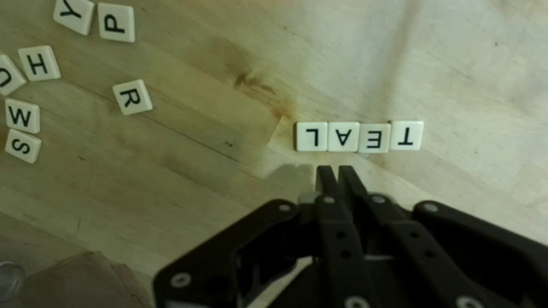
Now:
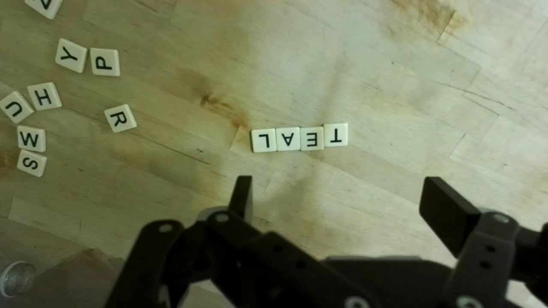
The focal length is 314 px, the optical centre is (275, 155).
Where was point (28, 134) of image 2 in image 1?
[18, 110]
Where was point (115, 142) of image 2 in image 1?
[125, 127]
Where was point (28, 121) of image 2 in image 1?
[18, 94]
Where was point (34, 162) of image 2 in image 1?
[25, 145]
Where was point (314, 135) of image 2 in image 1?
[378, 134]
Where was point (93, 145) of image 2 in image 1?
[98, 129]
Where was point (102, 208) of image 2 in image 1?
[106, 206]
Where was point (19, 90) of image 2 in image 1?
[8, 54]
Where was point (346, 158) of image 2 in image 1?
[414, 166]
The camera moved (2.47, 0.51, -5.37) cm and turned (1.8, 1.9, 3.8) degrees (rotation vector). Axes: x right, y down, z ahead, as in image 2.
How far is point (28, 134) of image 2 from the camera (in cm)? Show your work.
In image 1: (18, 110)
Lens distortion: small
Without the rotation = (18, 110) rotated by (-1.8, -1.9, -3.8) degrees = (-1, 137)
Parallax in x = -1 - 28 = -29 px
Pixels from centre = -1 - 275 = -276 px
Depth = (focal length * move right - pixels from centre * move ahead) / parallax = (314 * 2.47 - (-276) * (-5.37)) / (-29) = (775.58 - 1482.12) / (-29) = -706.54 / (-29) = 24.4 cm
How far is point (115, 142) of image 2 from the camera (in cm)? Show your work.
In image 1: (125, 127)
Lens distortion: small
Without the rotation = (125, 127) rotated by (-1.8, -1.9, -3.8) degrees = (111, 147)
Parallax in y = 147 - 142 = 5 px, too small to triangulate
Depth by eye ≈ 25.3 cm
